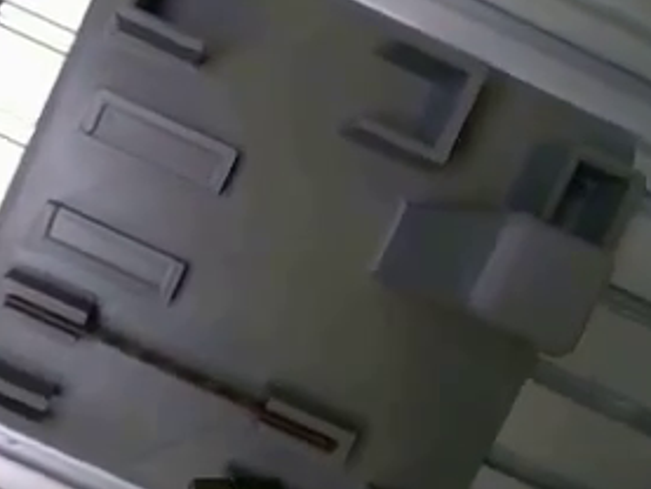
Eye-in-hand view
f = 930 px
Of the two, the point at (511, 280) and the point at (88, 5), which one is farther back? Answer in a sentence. The point at (88, 5) lies farther out.
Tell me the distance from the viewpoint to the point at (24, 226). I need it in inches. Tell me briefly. Approximately 13.6in.
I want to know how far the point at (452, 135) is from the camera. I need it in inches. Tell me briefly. Roughly 13.3in.
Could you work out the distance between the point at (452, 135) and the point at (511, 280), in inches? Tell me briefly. Best guess: 4.3in.
